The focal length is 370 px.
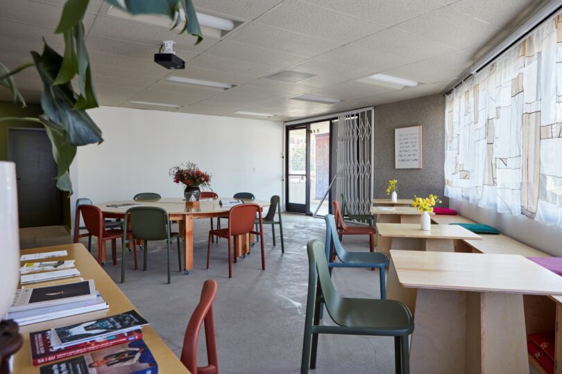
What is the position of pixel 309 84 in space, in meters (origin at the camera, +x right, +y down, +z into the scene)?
(0.44, -1.56, 5.65)

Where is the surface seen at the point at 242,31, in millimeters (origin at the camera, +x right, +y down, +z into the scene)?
(-362, -1465, 3482)

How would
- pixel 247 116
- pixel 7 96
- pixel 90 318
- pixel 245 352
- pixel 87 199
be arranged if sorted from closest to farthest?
pixel 90 318 < pixel 245 352 < pixel 87 199 < pixel 7 96 < pixel 247 116

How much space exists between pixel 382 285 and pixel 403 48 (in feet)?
8.31

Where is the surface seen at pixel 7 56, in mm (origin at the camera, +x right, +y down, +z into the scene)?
(-3024, -1449, 4102)

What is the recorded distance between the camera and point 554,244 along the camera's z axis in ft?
9.16

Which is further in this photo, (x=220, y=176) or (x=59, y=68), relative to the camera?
(x=220, y=176)

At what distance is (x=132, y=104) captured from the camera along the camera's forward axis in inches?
287

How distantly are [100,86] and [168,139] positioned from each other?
2.58 meters

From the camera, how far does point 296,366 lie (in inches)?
88.1

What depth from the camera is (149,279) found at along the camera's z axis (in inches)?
157

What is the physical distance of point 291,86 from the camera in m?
5.76

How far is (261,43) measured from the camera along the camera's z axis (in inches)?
150

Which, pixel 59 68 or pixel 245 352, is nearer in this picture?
pixel 59 68

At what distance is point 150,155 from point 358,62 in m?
5.19

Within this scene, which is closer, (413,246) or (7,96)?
(413,246)

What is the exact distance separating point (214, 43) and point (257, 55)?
0.55 metres

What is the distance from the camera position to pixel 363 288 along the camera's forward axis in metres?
3.66

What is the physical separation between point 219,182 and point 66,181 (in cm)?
831

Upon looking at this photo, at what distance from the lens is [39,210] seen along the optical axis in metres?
7.42

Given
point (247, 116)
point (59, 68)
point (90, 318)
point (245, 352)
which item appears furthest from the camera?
point (247, 116)

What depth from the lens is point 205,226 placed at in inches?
295

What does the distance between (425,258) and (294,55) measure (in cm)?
292
